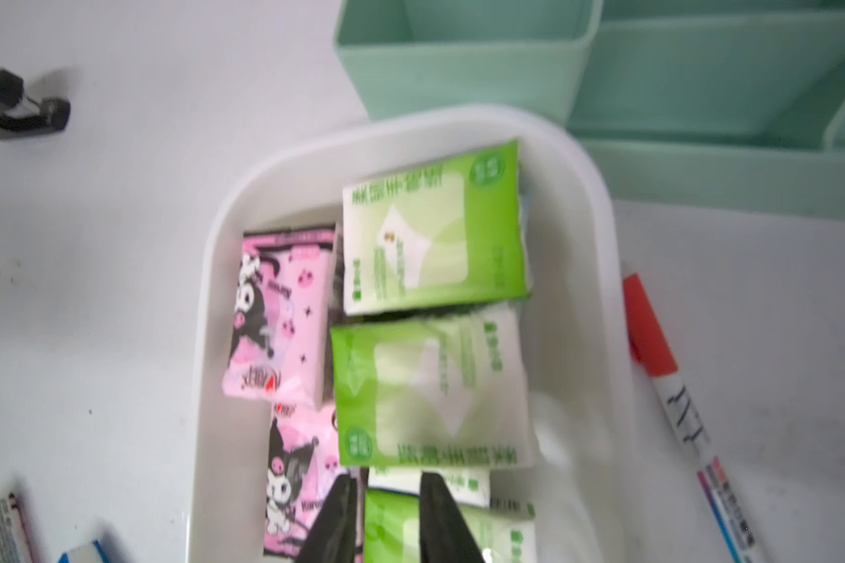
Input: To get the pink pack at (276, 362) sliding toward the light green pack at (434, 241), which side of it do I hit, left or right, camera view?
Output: left
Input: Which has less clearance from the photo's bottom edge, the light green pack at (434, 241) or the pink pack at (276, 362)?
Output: the pink pack
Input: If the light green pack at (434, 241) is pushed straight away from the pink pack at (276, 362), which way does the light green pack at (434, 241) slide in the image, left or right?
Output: right
